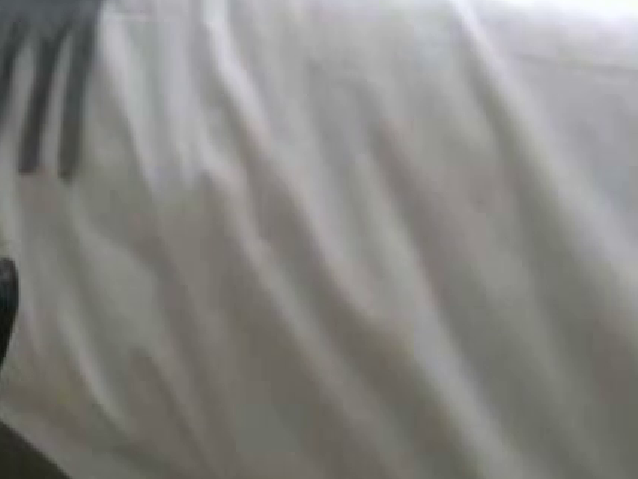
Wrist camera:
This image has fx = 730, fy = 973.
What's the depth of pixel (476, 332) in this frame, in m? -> 0.337 meters.
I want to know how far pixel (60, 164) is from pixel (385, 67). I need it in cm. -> 24.1 centimeters.
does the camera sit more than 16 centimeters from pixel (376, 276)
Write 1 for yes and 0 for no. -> 1
